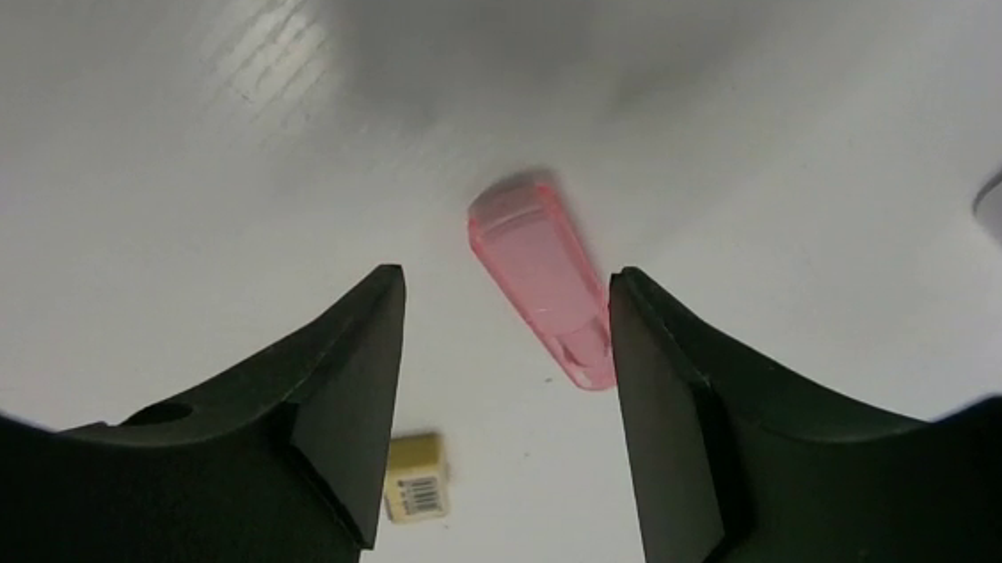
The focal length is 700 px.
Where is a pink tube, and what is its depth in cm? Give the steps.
Position in the image: (549, 288)
Endpoints: (512, 306), (595, 264)
Size in pixels = √((595 − 512)² + (306 − 264)²) = 93 px
Actual size ≈ 2.8 cm
Distance = focal length × actual size ÷ size in pixels = 700 × 2.8 ÷ 93 = 21.1 cm
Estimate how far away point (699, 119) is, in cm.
19.0
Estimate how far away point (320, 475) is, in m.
0.084
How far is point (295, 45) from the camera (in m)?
0.163
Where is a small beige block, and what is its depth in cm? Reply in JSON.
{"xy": [414, 476], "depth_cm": 24.3}
